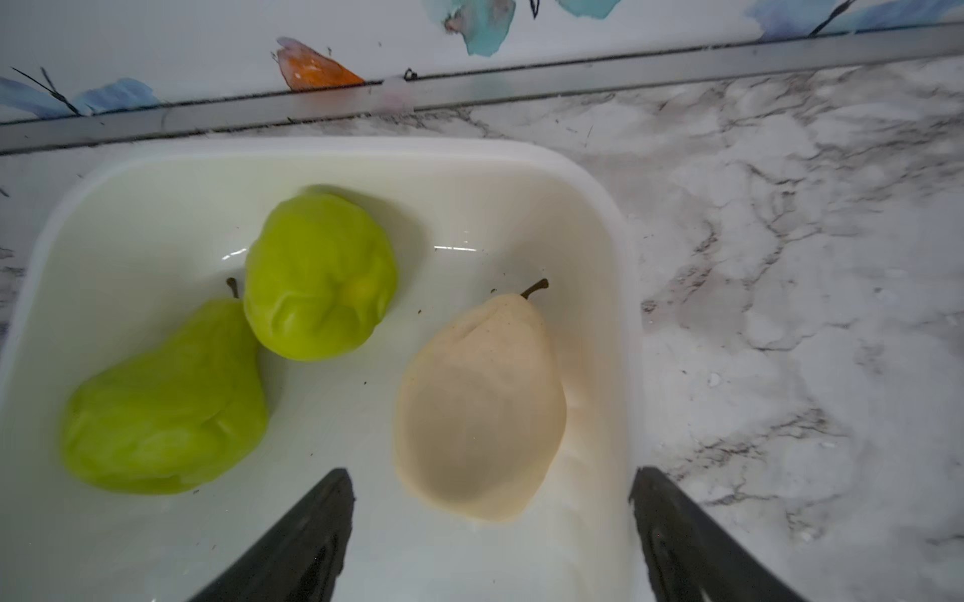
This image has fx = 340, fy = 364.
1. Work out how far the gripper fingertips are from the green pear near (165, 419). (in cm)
Distance from the fingertips to the green pear near (165, 419): 13.8 centimeters.
